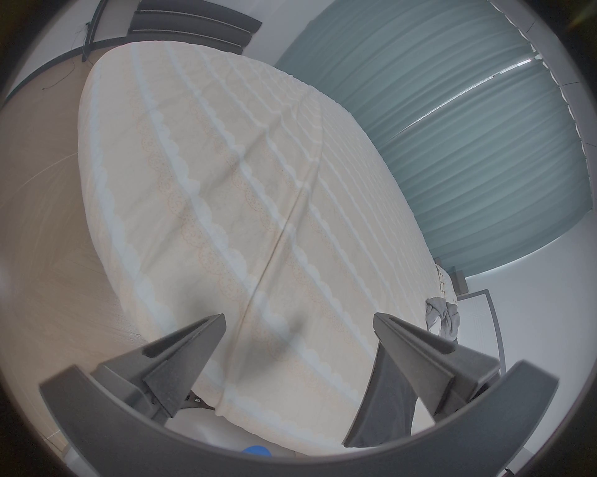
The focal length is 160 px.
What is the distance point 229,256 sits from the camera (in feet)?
0.46

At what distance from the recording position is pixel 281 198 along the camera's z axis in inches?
8.13

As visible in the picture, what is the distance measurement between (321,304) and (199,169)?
0.20m

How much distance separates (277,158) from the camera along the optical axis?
0.756 ft

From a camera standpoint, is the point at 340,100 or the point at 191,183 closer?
the point at 191,183

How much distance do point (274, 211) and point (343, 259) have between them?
0.13 metres

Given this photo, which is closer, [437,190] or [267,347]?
[267,347]

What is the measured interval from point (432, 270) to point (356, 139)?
1.04 metres

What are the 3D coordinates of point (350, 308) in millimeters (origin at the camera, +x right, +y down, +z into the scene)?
(77, 103, 220)

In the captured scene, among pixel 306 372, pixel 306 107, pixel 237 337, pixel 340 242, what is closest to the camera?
pixel 237 337

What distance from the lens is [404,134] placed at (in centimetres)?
114.0

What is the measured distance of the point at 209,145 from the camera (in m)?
0.16

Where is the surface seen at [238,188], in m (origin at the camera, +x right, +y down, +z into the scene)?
(-0.067, -0.056, 0.169)

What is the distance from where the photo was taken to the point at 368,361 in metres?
0.21

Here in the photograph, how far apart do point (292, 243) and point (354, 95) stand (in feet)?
5.94

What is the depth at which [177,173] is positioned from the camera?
127mm

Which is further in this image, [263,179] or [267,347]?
[263,179]

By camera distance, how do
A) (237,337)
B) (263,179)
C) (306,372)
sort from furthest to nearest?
(263,179)
(306,372)
(237,337)

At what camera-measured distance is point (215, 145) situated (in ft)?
0.54

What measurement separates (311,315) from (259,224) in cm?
11.7

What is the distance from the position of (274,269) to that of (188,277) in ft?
0.27

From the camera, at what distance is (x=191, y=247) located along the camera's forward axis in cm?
12.0

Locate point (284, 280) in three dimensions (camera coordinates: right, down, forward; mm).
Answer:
(-14, 44, 167)
